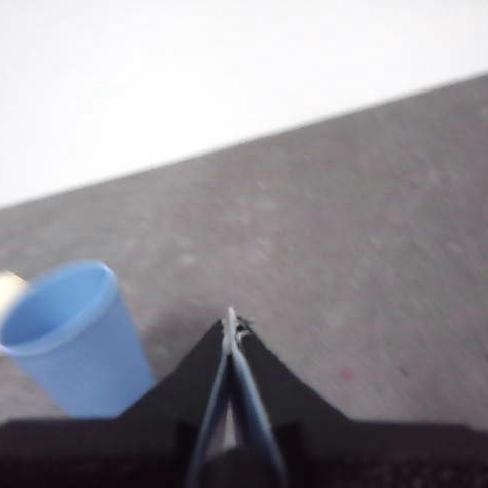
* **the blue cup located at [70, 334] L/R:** left
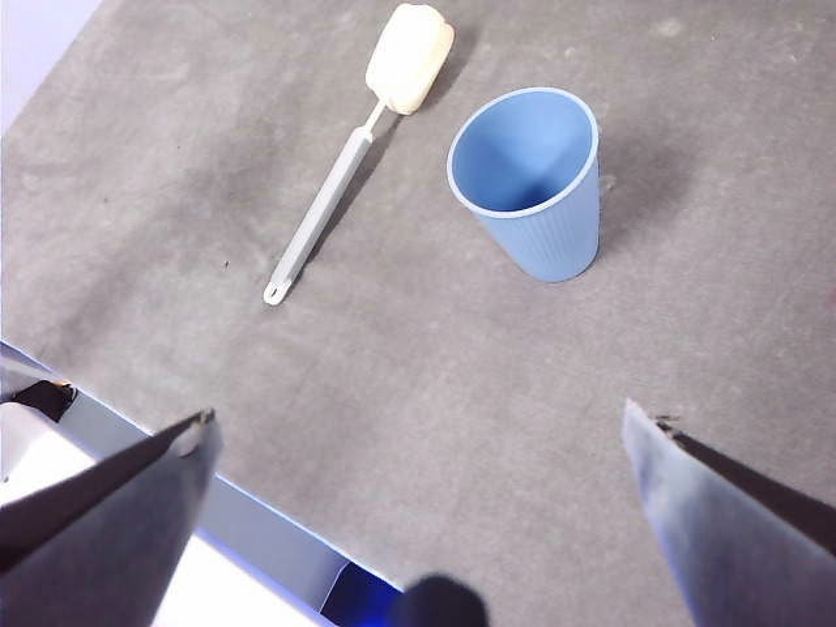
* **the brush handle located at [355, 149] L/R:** left
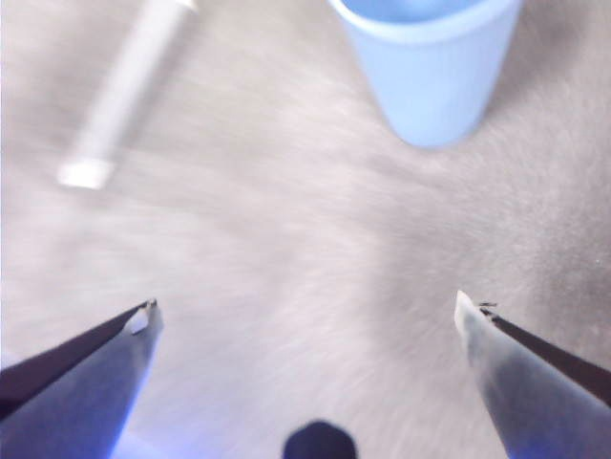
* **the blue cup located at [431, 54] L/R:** right
